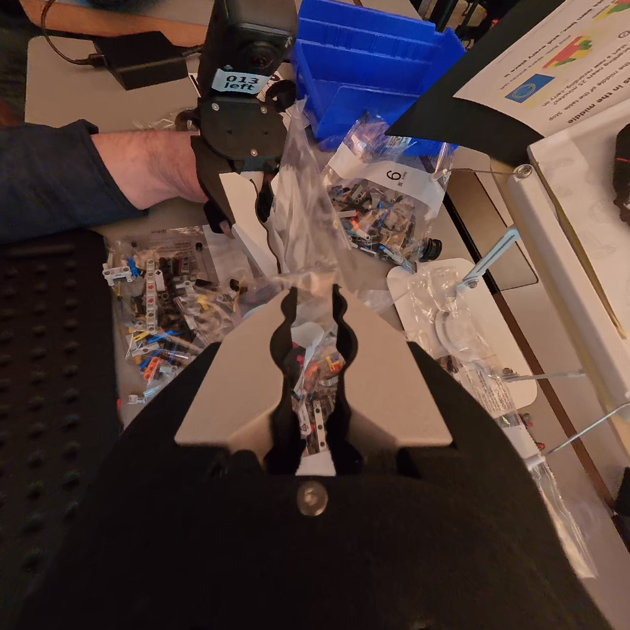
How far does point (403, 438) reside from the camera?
0.209ft

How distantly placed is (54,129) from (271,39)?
0.226m

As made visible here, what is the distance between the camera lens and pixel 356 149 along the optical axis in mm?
393

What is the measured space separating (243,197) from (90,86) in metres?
0.382

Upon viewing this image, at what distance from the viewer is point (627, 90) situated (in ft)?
0.698

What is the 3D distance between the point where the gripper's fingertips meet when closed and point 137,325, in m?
0.217

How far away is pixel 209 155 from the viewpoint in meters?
0.207

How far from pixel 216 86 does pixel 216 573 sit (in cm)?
27.0

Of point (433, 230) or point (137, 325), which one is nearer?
point (137, 325)

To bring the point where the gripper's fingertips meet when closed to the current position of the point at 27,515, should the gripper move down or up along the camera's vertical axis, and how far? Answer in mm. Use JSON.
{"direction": "down", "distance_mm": 162}

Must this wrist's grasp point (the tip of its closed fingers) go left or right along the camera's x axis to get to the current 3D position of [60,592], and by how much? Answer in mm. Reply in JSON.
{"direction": "left", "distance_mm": 40}

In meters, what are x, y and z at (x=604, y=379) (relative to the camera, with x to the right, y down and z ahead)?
(0.202, 0.045, 0.185)

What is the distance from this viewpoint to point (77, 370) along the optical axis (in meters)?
0.233

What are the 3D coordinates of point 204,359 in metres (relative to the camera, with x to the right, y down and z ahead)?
(-0.036, 0.014, 0.086)

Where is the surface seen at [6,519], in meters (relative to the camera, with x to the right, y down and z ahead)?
(-0.223, 0.148, 0.191)

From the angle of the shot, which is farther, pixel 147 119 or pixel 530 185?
pixel 147 119

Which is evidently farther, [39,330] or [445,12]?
[445,12]

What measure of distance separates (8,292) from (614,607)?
69.4cm

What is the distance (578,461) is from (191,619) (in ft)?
1.608

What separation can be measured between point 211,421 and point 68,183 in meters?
0.306

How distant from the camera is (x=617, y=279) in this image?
0.604 feet

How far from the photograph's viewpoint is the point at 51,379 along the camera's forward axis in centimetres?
22.7

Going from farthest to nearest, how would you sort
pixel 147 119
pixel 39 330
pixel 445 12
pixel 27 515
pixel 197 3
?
pixel 445 12
pixel 197 3
pixel 147 119
pixel 39 330
pixel 27 515

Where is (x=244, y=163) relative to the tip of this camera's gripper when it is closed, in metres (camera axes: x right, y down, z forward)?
(-0.059, -0.111, 0.067)

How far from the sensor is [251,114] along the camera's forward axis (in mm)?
221

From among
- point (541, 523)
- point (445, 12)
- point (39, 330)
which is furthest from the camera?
point (445, 12)

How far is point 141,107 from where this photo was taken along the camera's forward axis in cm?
38.3
